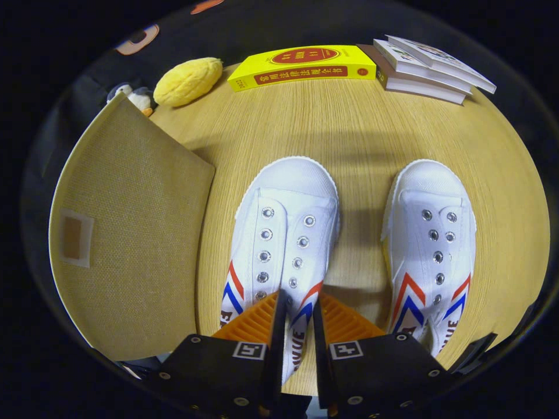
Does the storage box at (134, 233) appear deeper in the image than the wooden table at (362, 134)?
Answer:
No.
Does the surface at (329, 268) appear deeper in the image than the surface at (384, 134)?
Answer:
No.
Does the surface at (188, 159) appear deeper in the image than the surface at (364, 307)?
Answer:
Yes.
